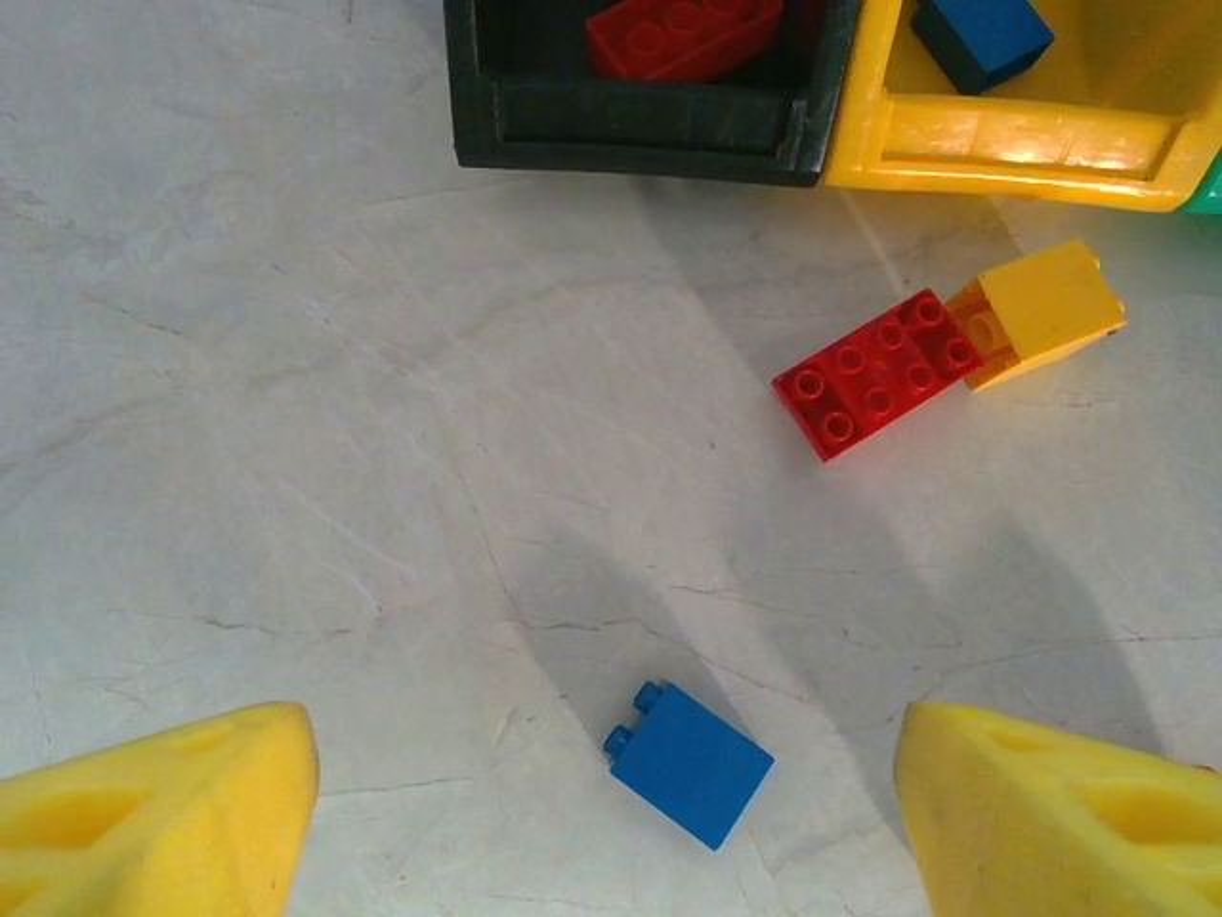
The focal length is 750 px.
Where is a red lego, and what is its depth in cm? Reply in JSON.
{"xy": [905, 354], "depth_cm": 24.2}
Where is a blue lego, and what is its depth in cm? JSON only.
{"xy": [684, 759], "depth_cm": 22.0}
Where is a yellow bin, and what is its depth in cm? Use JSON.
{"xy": [1114, 119], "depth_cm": 23.1}
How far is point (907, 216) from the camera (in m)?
0.27
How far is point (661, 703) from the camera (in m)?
0.22
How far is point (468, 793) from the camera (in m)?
0.23
